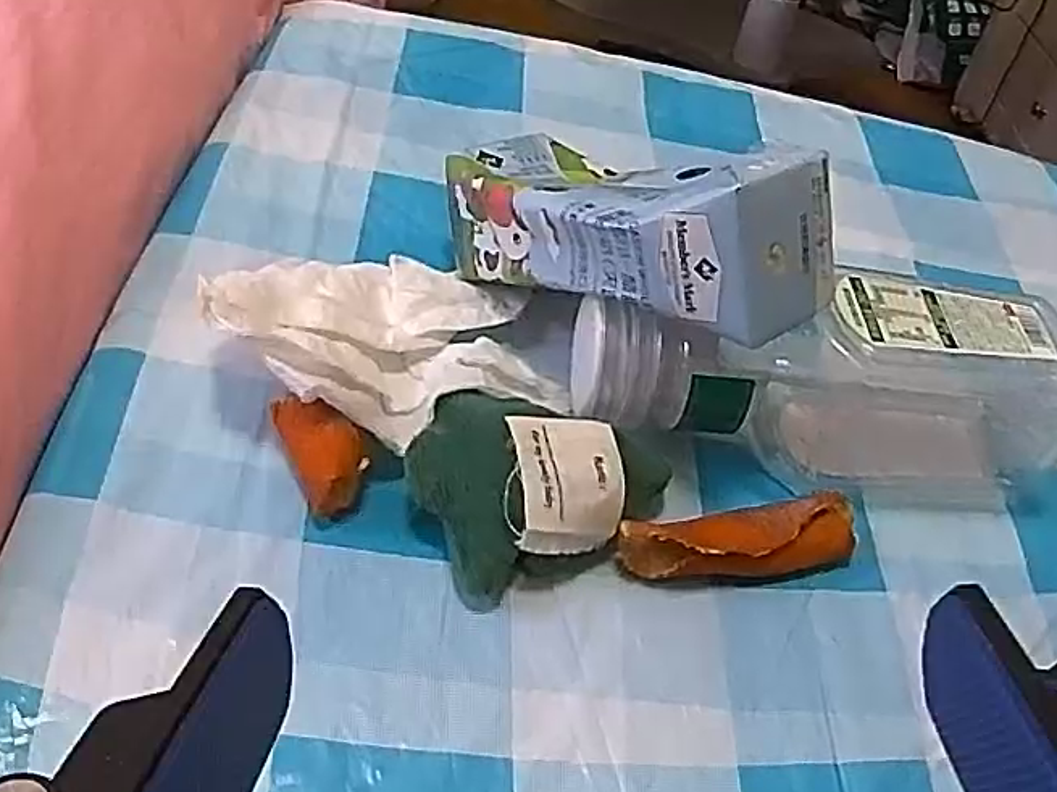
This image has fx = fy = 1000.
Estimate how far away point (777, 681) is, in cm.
25.3
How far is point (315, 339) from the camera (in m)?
0.27
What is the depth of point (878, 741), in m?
0.24
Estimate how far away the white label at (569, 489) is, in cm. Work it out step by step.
True size ≈ 3.7 cm
Endpoints: (564, 419), (574, 554)
Size in the image = √((574 − 564)² + (554 − 419)²) = 135 px
Distance = focal length × true size ÷ size in the image = 1000 × 3.7 ÷ 135 = 27.4 cm
